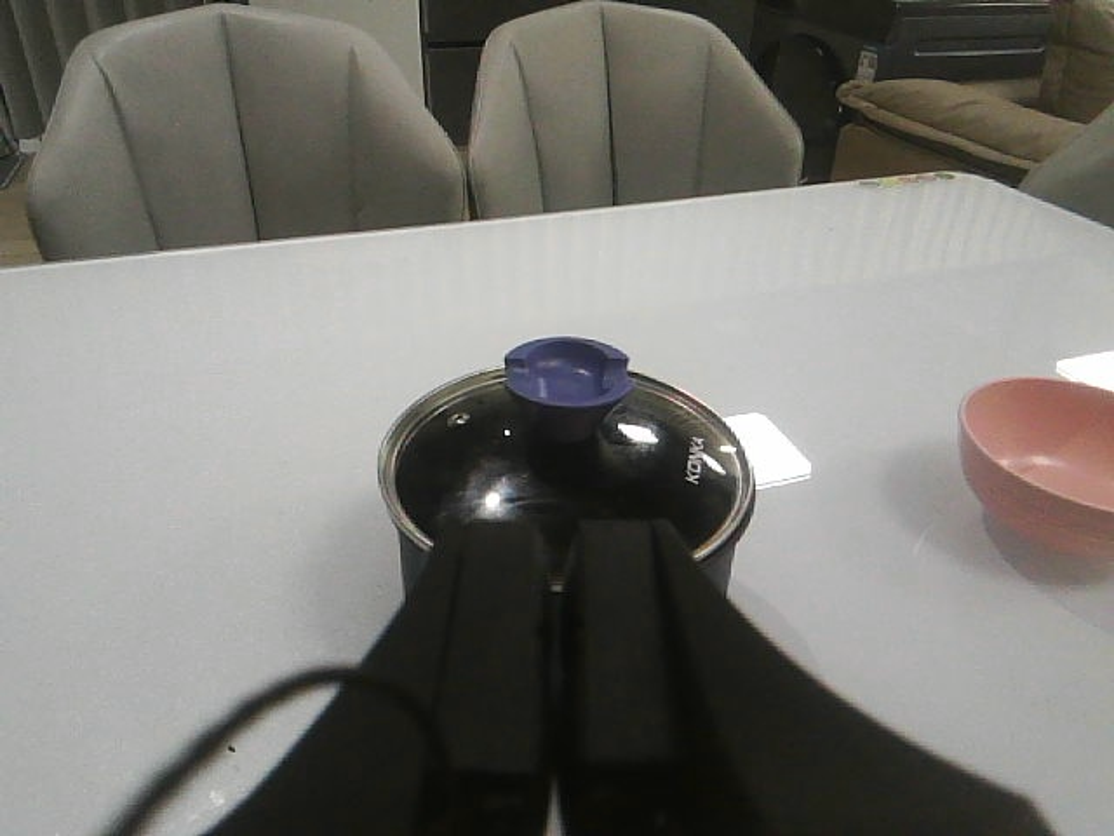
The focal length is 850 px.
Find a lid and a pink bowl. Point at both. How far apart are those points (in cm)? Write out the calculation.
Lid: at (554, 439), depth ≈ 37.3 cm
Pink bowl: at (1034, 434), depth ≈ 52.5 cm
Gap across the image ≈ 29.2 cm
Depth gap = 52.5 - 37.3 = 15.2 cm
Distance = √(gap across the image² + depth gap²) = √(29.2² + 15.2²) = 32.9 cm
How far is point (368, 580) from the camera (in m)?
0.45
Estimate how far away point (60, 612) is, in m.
0.43
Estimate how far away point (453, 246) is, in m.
0.85
